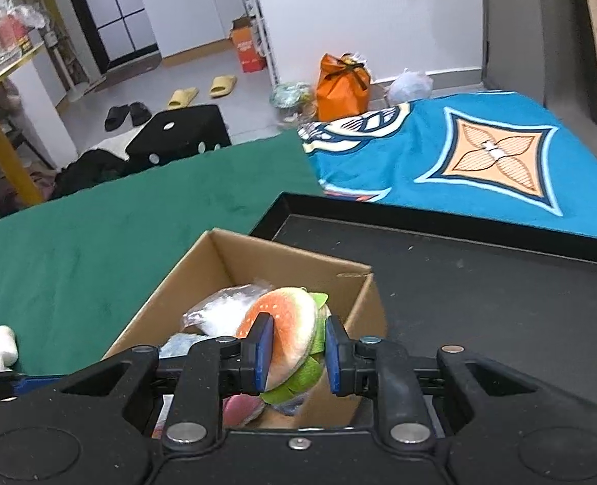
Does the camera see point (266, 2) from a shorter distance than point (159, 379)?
no
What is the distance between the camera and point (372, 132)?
0.546 m
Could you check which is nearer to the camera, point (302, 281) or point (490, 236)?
point (302, 281)
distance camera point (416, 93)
1.277 m
